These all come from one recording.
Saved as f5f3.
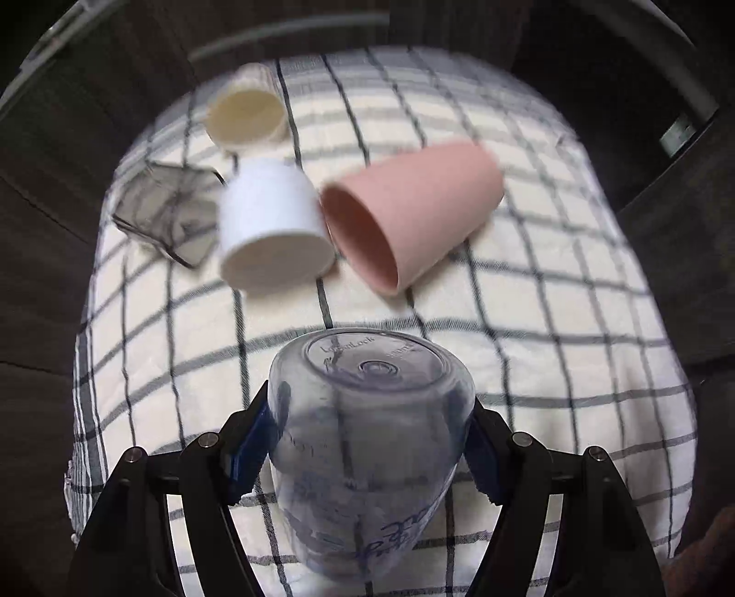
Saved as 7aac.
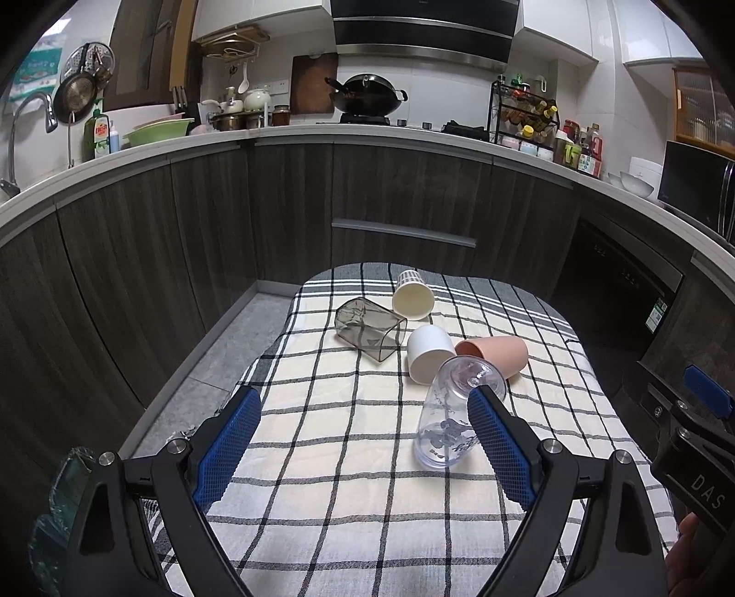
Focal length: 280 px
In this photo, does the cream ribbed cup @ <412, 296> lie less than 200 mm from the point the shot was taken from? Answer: Nope
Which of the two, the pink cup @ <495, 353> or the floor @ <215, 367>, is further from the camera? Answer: The floor
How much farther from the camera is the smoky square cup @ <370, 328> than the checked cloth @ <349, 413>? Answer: Approx. 58 mm
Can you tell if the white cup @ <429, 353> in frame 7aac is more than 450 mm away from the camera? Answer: Nope
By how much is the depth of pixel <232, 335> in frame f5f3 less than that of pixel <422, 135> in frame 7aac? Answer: 665 mm
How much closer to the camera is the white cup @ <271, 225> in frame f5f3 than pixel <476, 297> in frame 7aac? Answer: 462 mm
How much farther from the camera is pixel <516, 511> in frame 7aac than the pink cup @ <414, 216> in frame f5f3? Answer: 97 mm
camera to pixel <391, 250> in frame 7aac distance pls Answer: Approx. 1149 mm
